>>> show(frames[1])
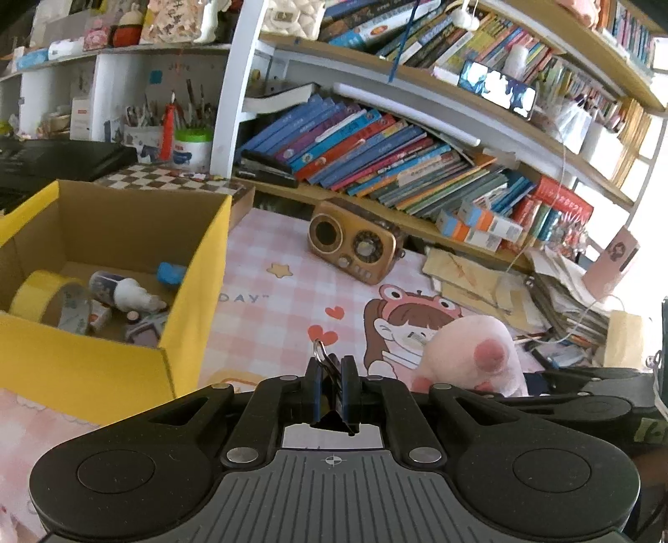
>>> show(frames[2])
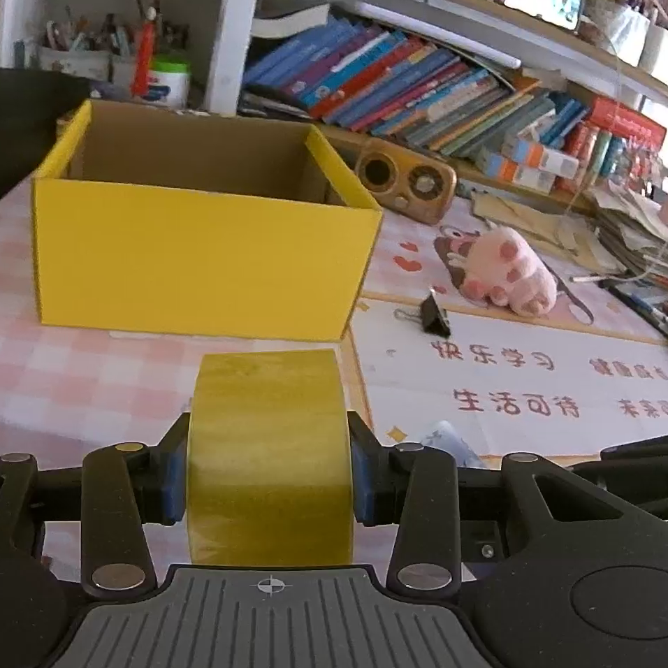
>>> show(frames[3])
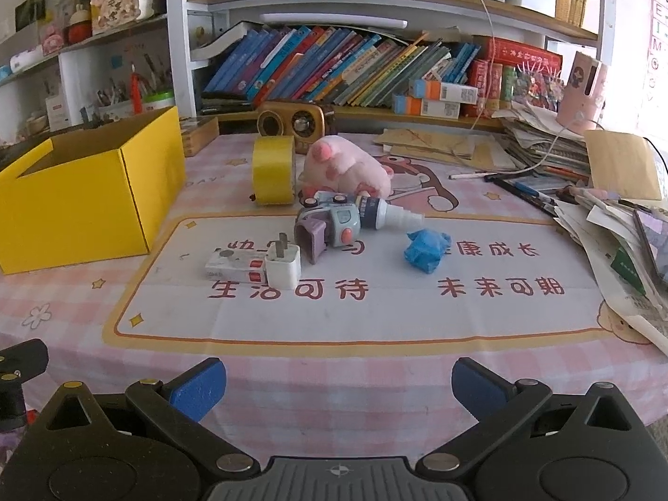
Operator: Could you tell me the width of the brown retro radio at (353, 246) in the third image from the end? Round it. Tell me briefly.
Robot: 0.09 m or so.
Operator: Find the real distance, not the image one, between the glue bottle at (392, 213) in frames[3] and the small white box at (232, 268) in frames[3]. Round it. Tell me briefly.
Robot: About 0.17 m apart.
